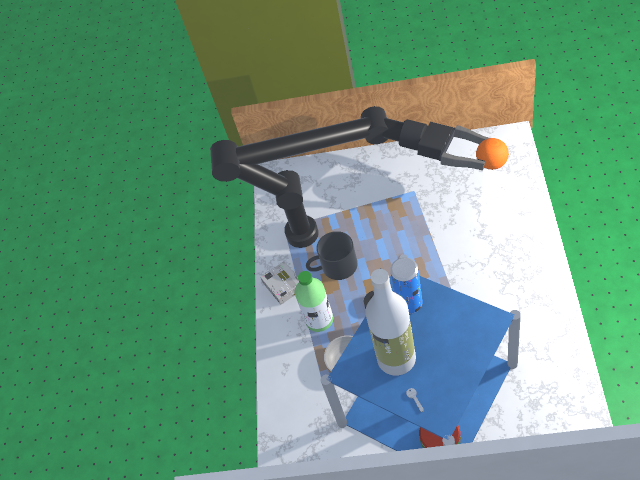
### When you look at this photo, can you tell me which of the two, the spot at [249, 207] or the bottle at pixel [313, 302], is positioned farther away from the camera that took it?
the spot at [249, 207]

### I want to know how far the can at pixel [407, 282] is from the mug at pixel [335, 256]. In m, please.
~0.49 metres

### The can at pixel [407, 282] and the mug at pixel [335, 256]: which is further from the camera?
the mug

### Tell me how far it is between the box at pixel [281, 282] and the spot at [249, 207]. In m, please.
~1.21 metres

### Who's farther from the camera here, the spot at [515, 350] or the spot at [622, 402]?
the spot at [622, 402]

### From where this photo was taken, how far away is the box at pixel [281, 282] (m)?
~1.99 metres

### i need the depth for the spot at [477, 399]
In m, please.
~1.77 metres

